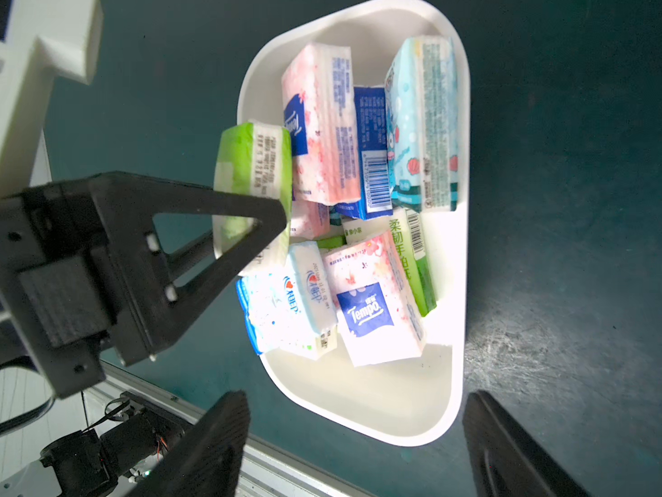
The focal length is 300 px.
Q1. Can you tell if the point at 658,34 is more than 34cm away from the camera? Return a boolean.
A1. False

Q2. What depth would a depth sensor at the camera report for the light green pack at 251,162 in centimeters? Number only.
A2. 16.9

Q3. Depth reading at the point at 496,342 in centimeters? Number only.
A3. 21.5

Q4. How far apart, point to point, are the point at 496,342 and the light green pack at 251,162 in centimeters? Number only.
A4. 20.0

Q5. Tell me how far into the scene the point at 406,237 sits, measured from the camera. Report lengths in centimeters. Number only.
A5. 21.2

